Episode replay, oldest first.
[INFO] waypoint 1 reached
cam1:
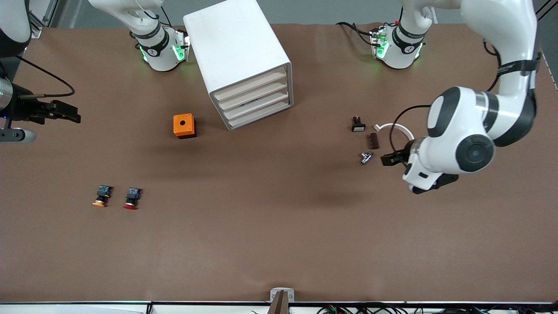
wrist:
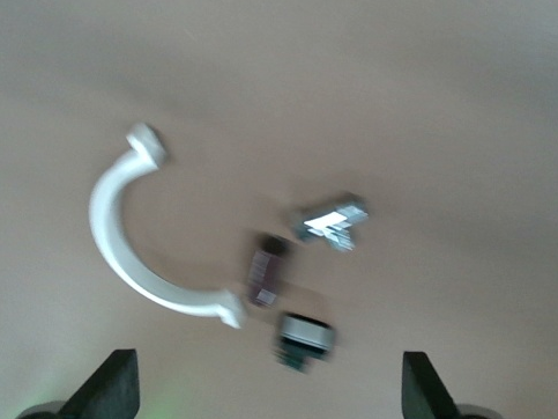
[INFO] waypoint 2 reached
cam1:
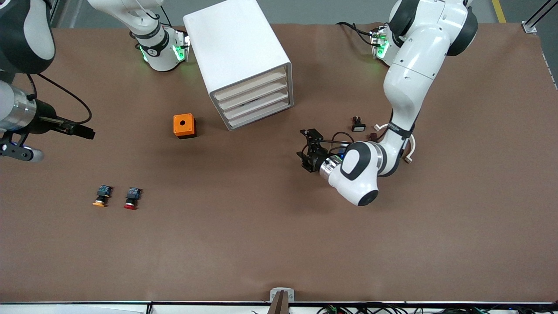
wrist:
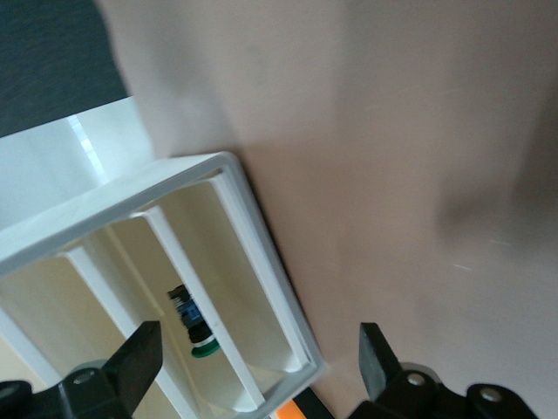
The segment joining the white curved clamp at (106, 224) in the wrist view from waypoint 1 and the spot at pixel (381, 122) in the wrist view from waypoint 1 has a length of 25.4 cm.
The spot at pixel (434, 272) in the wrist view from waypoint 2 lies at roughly 17.2 cm from the camera.
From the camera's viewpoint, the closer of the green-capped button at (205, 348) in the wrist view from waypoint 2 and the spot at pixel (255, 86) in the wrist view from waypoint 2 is the spot at pixel (255, 86) in the wrist view from waypoint 2.
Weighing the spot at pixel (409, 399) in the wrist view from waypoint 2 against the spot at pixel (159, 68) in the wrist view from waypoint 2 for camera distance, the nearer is the spot at pixel (409, 399) in the wrist view from waypoint 2.
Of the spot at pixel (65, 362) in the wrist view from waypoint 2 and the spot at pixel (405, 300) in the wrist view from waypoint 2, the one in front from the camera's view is the spot at pixel (405, 300) in the wrist view from waypoint 2.
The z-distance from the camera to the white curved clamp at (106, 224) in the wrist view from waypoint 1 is 40.5 cm.
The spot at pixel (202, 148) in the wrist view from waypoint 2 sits 41.6 cm from the camera.
